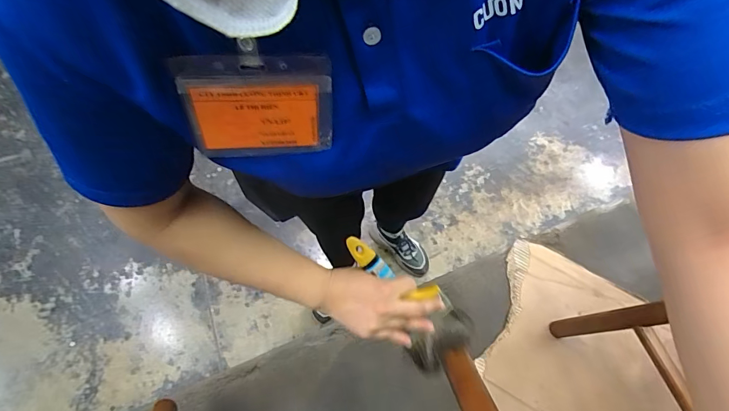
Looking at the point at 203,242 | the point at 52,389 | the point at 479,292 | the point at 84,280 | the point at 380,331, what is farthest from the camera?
the point at 84,280

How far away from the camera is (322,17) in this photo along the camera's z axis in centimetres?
23.8

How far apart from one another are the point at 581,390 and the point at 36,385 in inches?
60.18

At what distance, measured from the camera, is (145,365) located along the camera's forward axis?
124.3 centimetres

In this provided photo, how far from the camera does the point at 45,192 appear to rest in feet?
4.681

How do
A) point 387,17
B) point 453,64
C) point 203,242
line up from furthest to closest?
point 203,242 → point 453,64 → point 387,17

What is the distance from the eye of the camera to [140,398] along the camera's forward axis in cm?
120.6

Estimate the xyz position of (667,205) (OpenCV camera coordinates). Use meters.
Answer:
(0.184, 0.000, 0.239)

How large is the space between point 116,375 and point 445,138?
1361mm

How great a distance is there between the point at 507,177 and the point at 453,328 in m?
1.194

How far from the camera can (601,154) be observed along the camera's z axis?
1.698 m

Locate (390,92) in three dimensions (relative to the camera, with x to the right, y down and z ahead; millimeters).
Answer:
(19, -83, 289)

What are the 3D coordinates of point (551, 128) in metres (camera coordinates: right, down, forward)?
(0.818, -0.336, 1.721)

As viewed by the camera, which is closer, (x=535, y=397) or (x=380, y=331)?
(x=380, y=331)

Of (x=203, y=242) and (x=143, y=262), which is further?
(x=143, y=262)

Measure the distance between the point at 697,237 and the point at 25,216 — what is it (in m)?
1.806

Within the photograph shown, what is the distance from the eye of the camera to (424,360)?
564 mm

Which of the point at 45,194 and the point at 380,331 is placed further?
the point at 45,194

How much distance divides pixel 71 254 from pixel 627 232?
5.787ft

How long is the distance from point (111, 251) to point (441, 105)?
1.443 m

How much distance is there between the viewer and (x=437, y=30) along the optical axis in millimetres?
249

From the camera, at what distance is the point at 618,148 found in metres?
1.733

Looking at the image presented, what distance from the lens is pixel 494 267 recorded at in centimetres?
103.5
